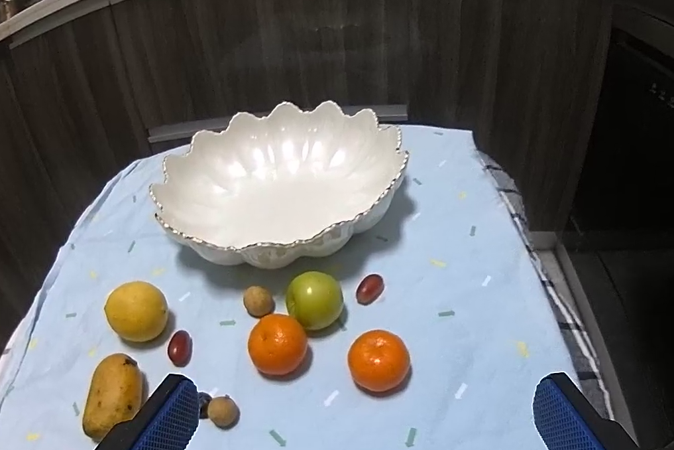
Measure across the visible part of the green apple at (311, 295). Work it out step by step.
Real size ~ 4.7 cm
Opposite edges: (294, 278), (335, 320)
Size in the image = sqrt((335 - 294)**2 + (320 - 278)**2) = 59 px
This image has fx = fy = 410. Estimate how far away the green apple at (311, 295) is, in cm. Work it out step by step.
Depth = focal length * real size / size in the image = 410 * 4.7 / 59 = 32.7 cm
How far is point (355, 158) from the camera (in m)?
0.492
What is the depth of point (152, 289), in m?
0.323
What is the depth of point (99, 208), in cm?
48.6
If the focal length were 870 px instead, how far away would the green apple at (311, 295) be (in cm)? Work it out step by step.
Depth = focal length * real size / size in the image = 870 * 4.7 / 59 = 69.3 cm
